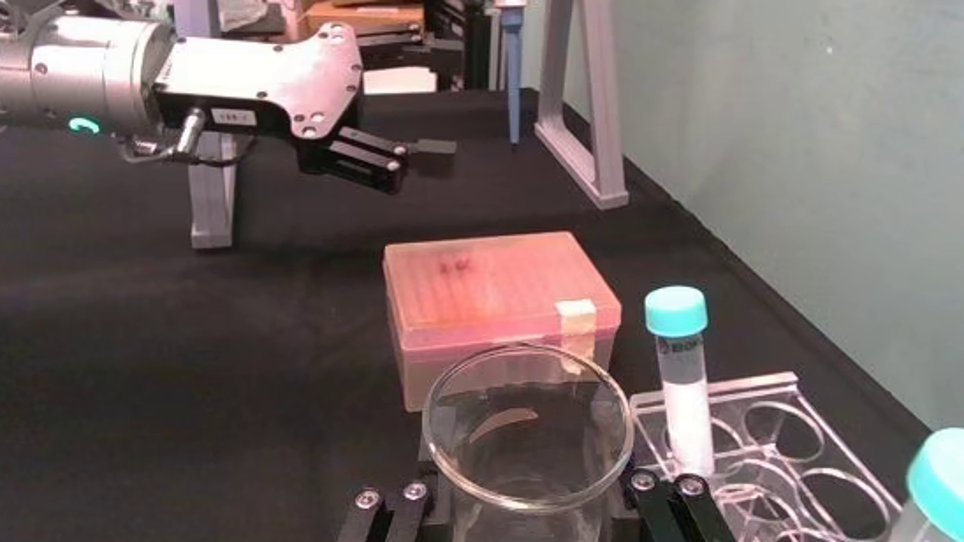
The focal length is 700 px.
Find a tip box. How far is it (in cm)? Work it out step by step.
Position in the image: (495, 308)
Opposite edges: (391, 330), (611, 289)
Span in pixels = sqrt((611 - 391)^2 + (330 - 289)^2) = 224 px
True span: about 12.1 cm
Depth = focal length * true span / span in pixels = 700 * 12.1 / 224 = 37.8 cm
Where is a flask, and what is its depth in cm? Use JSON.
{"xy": [528, 447], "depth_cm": 15.4}
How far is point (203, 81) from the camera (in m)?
0.33
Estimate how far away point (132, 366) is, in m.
0.38
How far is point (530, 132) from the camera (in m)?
0.70
